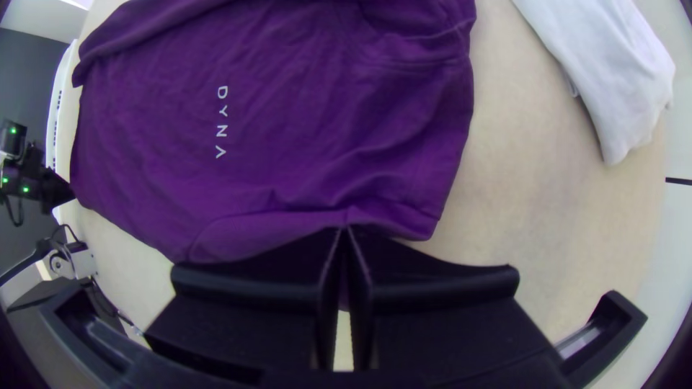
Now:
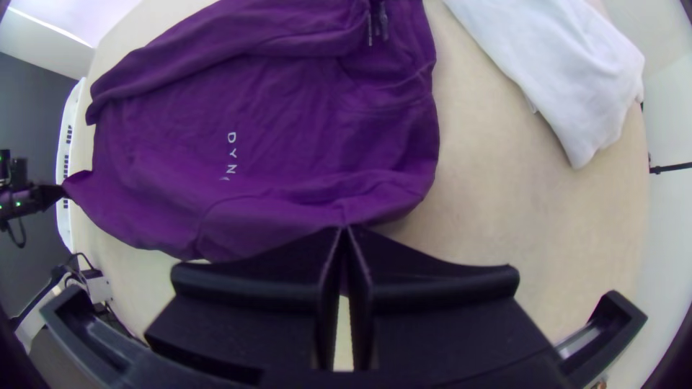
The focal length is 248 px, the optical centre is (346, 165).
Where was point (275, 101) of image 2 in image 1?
[278, 50]
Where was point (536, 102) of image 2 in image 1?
[579, 86]
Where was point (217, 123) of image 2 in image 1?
[206, 76]
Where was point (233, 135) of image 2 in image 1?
[224, 90]
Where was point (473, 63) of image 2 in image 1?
[514, 30]
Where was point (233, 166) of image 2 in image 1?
[224, 127]
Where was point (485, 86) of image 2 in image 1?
[526, 57]
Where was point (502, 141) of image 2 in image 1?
[541, 122]
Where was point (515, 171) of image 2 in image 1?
[552, 158]
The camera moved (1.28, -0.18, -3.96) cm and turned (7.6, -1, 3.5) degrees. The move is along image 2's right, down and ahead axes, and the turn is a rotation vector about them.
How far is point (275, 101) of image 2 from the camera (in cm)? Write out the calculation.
In image 1: (278, 50)
Lens distortion: too large to triangulate
Estimated depth ≈ 22.0 cm
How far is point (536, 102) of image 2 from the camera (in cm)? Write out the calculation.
In image 1: (579, 86)
Lens distortion: too large to triangulate
Estimated depth ≈ 16.2 cm
